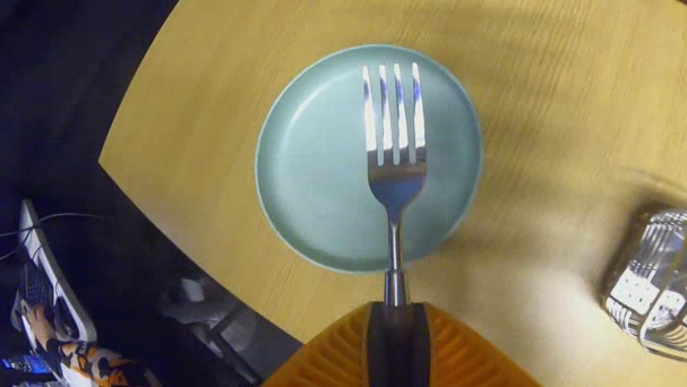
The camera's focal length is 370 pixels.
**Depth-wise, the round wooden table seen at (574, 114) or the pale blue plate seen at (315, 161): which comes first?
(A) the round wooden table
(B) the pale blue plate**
(A)

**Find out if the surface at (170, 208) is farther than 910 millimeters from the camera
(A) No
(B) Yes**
(A)

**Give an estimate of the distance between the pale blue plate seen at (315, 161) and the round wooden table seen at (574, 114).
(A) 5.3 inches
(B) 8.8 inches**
(B)

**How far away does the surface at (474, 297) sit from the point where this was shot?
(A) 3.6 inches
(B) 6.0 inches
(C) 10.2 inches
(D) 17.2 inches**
(C)

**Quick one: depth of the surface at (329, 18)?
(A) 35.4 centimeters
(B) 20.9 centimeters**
(A)

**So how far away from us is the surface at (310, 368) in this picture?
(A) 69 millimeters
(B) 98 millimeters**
(B)

